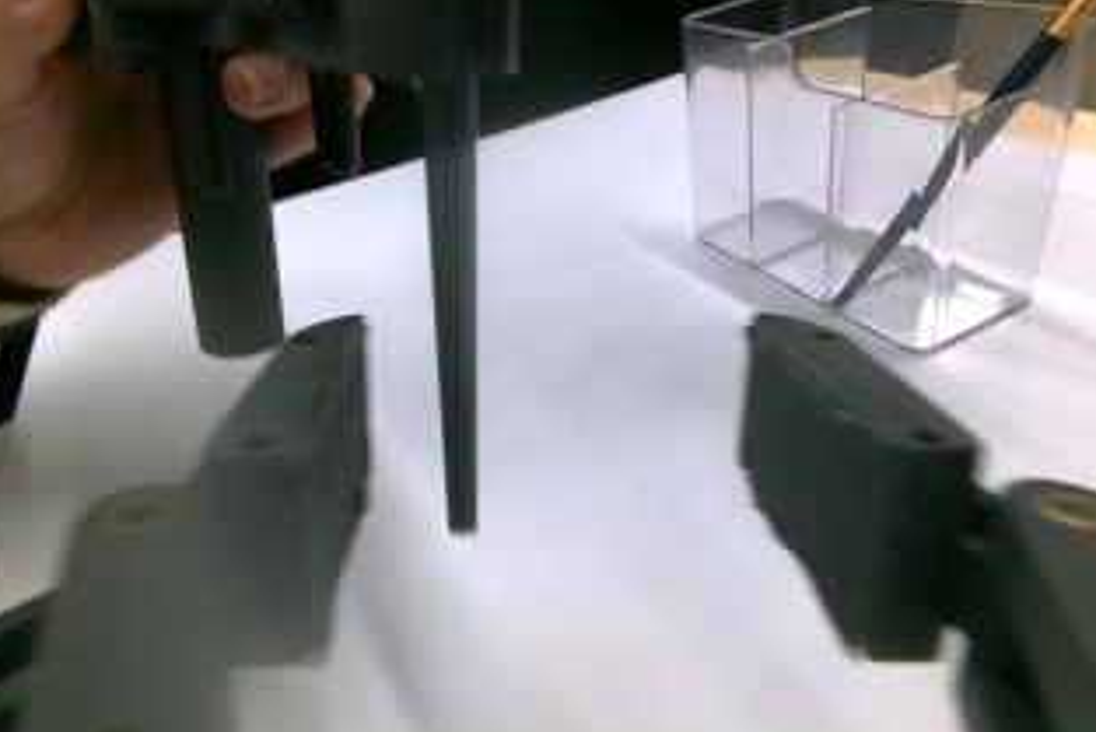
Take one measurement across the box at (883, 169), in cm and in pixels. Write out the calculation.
Physical size ≈ 13.1 cm
Edge pixels: (690, 151), (1056, 185)
Apparent size = √((1056 − 690)² + (185 − 151)²) = 368 px
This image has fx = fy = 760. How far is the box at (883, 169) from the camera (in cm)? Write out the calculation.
Depth = focal length × physical size ÷ apparent size = 760 × 13.1 ÷ 368 = 27.1 cm
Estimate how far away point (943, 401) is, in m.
0.239
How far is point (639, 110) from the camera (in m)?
0.521
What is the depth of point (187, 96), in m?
0.169
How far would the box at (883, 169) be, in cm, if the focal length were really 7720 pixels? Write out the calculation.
Depth = focal length × physical size ÷ apparent size = 7720 × 13.1 ÷ 368 = 274.8 cm
